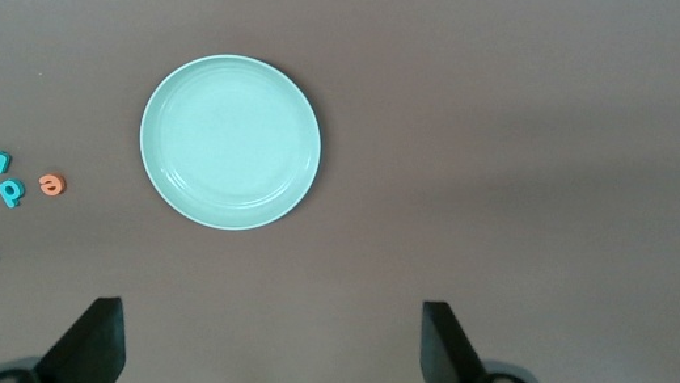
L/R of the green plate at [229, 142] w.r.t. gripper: left
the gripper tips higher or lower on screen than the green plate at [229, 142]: lower
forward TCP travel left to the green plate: 417 mm
